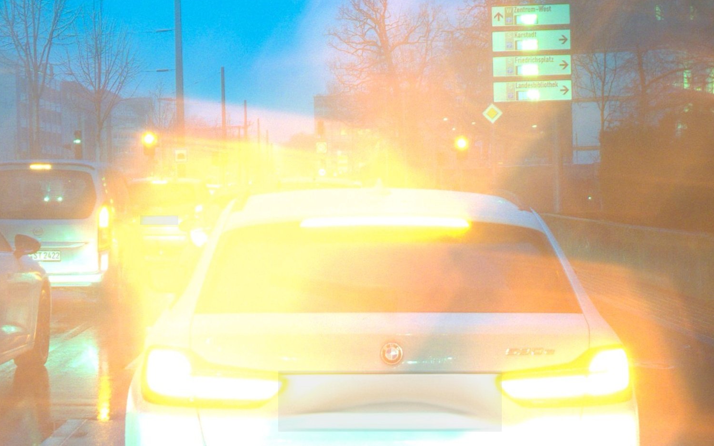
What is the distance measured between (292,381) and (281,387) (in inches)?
1.8

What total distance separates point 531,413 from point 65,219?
14.4m

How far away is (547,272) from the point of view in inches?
207

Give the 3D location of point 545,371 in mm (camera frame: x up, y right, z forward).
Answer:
(-465, 594, 5176)

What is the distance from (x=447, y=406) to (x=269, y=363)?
22.8 inches

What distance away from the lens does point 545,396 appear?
5.18 meters

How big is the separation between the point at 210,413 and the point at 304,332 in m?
0.39

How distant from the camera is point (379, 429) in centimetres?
517

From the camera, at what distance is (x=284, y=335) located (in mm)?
5189

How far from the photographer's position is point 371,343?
5.18 m

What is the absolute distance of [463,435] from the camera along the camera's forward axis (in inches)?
205

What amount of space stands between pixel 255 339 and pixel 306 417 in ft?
0.96

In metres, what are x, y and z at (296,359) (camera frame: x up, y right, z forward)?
(-0.43, -0.19, 5.16)

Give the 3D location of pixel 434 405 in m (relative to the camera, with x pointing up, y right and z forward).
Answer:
(-0.58, 0.25, 5.20)

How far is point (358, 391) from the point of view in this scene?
204 inches

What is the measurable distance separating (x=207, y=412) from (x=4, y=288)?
21.4 ft

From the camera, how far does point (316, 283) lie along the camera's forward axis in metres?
5.22

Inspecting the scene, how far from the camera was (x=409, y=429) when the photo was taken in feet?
17.0
